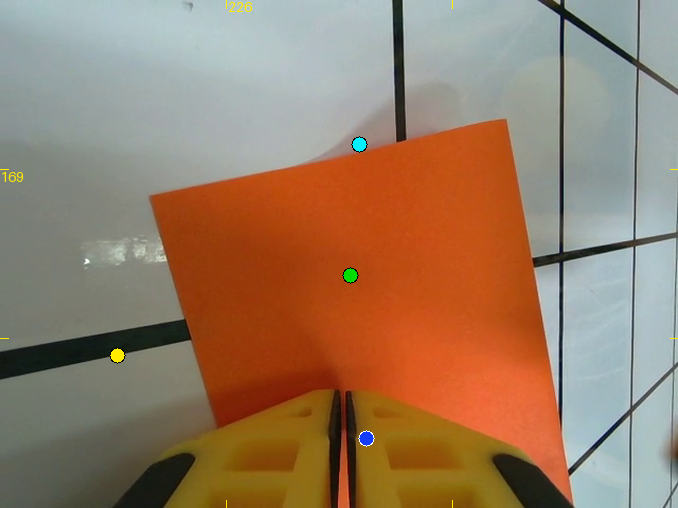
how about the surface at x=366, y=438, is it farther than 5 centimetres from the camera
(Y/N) Y
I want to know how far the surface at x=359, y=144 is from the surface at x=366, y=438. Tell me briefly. Roughly 6.5 centimetres.
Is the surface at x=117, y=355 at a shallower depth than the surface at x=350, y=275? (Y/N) Y
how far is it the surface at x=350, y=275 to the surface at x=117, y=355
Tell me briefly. Around 4.9 centimetres, point to point.
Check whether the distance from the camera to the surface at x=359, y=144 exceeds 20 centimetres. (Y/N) N
